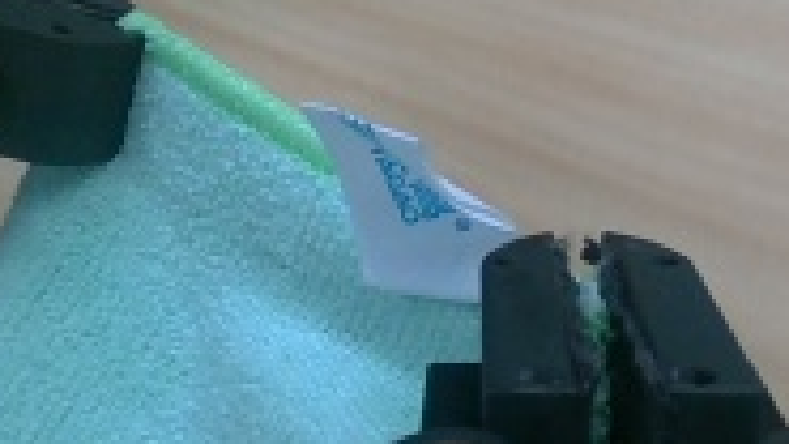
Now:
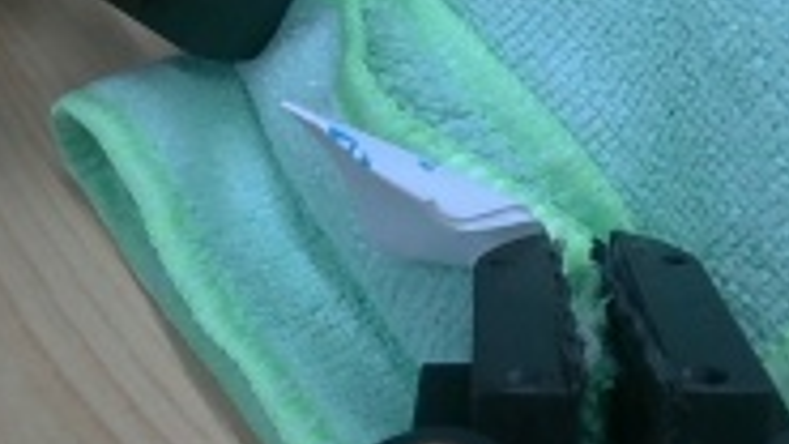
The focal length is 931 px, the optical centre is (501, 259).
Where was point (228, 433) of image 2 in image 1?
out of view
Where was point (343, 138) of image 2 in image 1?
moved
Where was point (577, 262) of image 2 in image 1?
moved
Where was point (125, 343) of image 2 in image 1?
out of view
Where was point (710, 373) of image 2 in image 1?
on the gripper
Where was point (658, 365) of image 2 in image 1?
on the gripper
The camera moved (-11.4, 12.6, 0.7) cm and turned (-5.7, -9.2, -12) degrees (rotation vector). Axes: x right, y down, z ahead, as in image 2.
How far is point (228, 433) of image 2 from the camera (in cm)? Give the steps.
Match in image 1: out of view, so can't triangulate
Depth ≈ 12.3 cm
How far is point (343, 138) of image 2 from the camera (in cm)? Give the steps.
Match in image 1: it moved, so can't triangulate
Depth ≈ 10.8 cm
